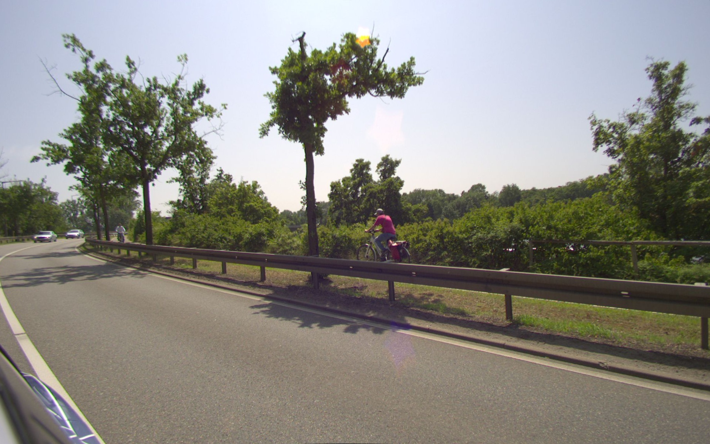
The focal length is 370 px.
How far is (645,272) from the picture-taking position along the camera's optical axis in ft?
23.0

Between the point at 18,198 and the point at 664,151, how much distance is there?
214 feet

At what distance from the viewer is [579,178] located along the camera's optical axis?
11485 mm

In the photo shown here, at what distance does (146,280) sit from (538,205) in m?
10.9

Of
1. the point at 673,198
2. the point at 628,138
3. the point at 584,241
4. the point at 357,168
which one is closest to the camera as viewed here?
the point at 584,241

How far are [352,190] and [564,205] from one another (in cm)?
1192

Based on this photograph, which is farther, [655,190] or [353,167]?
[353,167]

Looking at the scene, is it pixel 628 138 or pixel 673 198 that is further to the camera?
pixel 628 138

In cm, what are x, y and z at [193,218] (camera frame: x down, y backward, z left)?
(-19, -2594, 1093)

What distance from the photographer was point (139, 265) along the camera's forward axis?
45.0 ft

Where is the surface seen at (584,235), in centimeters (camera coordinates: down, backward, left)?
(30, -796, -507)

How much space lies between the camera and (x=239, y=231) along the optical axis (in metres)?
17.6

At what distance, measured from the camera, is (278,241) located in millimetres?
17101

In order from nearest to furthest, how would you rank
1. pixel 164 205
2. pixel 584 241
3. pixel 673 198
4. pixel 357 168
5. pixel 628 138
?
pixel 584 241 → pixel 673 198 → pixel 628 138 → pixel 357 168 → pixel 164 205

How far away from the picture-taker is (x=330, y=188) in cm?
2001

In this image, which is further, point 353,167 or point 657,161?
point 353,167

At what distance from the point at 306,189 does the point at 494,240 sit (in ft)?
15.4

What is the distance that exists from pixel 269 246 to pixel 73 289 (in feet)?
24.5

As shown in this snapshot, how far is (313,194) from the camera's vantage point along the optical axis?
8683mm

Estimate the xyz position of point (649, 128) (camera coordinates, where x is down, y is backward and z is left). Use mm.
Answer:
(-2201, -9016, -7321)

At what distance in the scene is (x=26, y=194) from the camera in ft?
163

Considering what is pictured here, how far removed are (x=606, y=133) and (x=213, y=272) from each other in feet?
37.3

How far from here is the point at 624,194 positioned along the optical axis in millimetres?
10940
